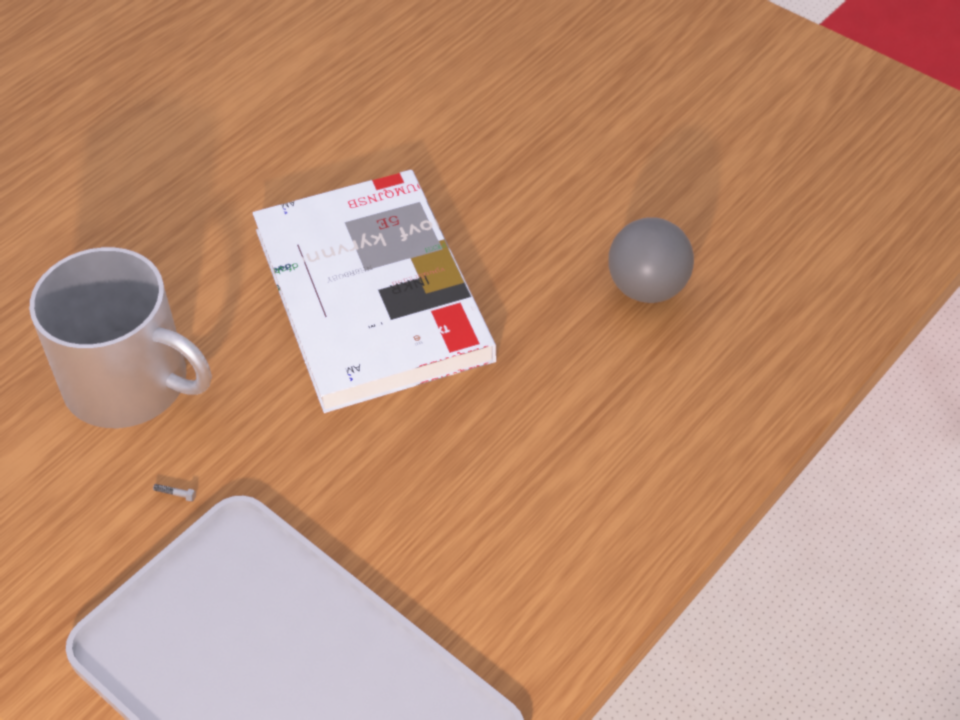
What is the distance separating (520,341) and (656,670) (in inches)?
38.24

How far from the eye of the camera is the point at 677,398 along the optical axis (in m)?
1.06

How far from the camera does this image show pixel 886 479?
2129 mm

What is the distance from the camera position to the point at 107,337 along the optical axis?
1103mm

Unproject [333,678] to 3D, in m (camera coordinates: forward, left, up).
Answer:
(0.932, 0.090, -0.195)

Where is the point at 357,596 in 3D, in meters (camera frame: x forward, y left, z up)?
(0.968, 0.078, -0.150)

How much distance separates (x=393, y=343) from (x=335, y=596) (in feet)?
0.64

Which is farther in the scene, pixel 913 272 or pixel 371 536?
pixel 913 272

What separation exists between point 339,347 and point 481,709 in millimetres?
286

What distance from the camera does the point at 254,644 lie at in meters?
0.95

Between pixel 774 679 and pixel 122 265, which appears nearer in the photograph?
pixel 122 265

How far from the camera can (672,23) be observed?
1.31m

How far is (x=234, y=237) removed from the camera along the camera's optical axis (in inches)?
45.96

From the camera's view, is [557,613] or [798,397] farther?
[798,397]

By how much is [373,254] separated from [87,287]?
207mm

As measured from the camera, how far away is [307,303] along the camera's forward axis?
109.8cm

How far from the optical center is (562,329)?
1104 millimetres
